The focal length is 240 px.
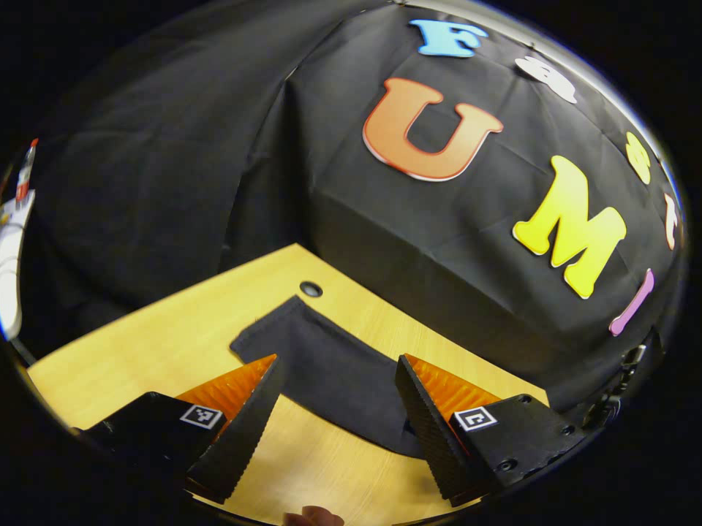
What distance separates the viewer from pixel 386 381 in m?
0.33

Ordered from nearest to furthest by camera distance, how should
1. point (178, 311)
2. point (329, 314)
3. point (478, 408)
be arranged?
point (478, 408), point (178, 311), point (329, 314)

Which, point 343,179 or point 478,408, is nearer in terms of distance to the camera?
point 478,408

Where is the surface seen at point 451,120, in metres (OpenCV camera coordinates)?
(0.222, -0.356, 0.388)

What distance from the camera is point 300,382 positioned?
0.27 meters

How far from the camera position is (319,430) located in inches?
8.42

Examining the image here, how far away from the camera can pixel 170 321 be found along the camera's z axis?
246mm

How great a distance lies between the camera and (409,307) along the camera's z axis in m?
0.56

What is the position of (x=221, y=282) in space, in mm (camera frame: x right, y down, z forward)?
(-230, 39, 372)

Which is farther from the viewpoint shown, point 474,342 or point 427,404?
point 474,342

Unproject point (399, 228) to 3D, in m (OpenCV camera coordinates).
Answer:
(0.106, -0.086, 0.495)

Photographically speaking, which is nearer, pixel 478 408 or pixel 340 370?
pixel 478 408

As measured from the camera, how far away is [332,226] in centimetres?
54.8

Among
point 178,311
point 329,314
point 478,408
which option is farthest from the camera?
point 329,314

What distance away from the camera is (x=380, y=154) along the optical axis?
45.8 cm

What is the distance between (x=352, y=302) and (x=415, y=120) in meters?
0.49

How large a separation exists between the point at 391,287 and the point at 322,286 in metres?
0.17

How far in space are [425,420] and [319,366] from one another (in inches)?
10.24

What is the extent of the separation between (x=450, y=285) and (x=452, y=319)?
0.356ft

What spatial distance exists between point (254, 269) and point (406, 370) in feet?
1.33

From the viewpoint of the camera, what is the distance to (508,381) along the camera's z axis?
0.48 m

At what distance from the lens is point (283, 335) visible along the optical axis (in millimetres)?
332

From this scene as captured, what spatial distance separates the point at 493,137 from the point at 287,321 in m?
0.58
